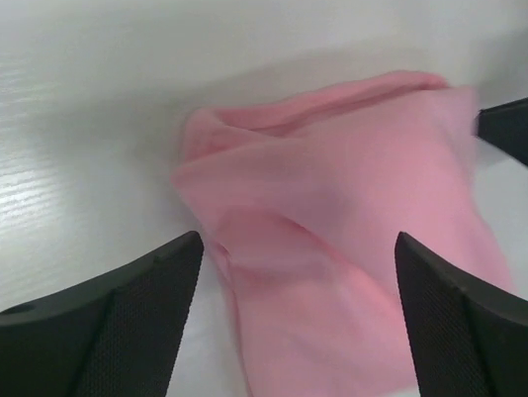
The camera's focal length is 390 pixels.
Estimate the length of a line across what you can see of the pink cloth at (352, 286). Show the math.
Real span: about 20.5 cm
Edges: (316, 92), (373, 396)
Span in pixels = sqrt((373 - 316)^2 + (396 - 92)^2) = 309 px
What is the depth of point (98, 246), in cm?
19.8
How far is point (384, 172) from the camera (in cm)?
20.8
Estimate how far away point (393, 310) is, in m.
0.24
